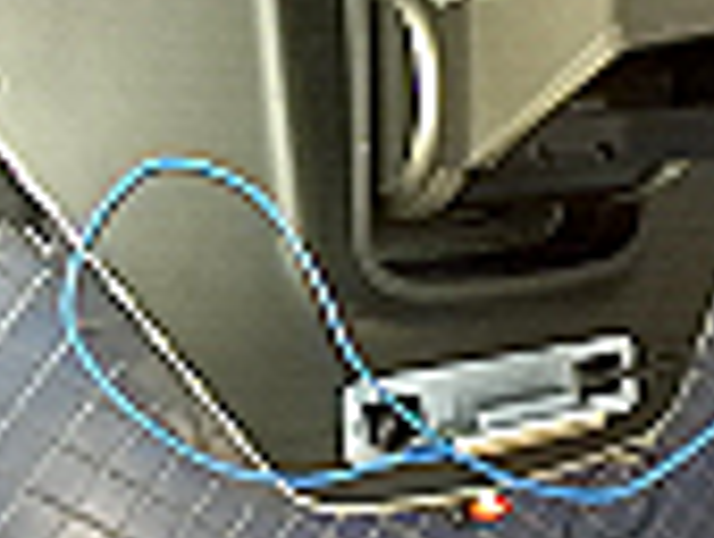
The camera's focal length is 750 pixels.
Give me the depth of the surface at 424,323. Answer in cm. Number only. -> 45.1
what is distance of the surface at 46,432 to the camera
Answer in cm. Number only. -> 68.5
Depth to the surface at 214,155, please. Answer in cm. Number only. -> 40.2
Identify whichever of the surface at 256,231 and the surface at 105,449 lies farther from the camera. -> surface at 105,449
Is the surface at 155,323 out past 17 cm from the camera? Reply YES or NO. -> YES
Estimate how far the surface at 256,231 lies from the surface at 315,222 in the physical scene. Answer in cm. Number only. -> 3.2
